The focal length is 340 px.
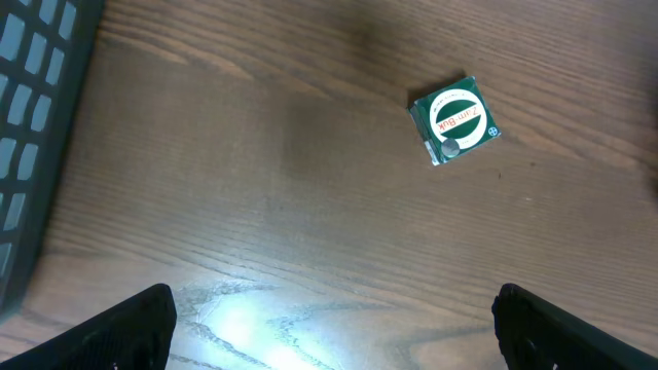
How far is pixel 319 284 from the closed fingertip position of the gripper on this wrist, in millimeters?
219

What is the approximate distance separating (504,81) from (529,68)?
0.110 ft

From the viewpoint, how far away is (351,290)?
0.31 meters

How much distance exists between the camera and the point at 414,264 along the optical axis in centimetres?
31.8

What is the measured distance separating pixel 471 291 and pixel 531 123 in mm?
181

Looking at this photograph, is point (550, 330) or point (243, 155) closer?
point (550, 330)

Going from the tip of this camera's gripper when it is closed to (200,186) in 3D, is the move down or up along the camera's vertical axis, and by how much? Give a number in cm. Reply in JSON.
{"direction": "up", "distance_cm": 3.3}

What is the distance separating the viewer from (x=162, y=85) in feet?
0.99

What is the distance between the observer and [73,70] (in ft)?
0.90

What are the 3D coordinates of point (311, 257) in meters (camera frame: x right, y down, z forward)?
(-0.019, 0.066, 0.307)

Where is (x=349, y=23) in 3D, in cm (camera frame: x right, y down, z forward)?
(1.7, -15.9, 32.5)

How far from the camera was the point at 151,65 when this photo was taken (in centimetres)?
30.2

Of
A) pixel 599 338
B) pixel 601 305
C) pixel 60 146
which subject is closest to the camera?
pixel 599 338

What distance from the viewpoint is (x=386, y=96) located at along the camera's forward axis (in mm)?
325

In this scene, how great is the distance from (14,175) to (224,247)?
156 mm

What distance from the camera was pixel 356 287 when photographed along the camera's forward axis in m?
0.31

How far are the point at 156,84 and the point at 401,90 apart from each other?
0.23m

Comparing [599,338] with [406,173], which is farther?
[406,173]

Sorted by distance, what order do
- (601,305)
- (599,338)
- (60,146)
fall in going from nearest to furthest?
1. (599,338)
2. (60,146)
3. (601,305)

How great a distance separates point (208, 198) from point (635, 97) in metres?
0.46

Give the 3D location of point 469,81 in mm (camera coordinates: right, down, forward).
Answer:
(128, -97, 309)

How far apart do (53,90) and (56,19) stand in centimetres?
5.2

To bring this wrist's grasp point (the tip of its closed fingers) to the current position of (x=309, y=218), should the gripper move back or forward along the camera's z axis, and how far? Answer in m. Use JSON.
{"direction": "forward", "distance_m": 0.214}

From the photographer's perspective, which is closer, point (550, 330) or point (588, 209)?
point (550, 330)

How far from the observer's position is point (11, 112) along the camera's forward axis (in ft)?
0.71

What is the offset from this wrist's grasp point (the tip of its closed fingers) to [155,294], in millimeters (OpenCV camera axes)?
(-46, -5, -7)

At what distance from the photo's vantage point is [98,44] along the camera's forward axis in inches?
11.73
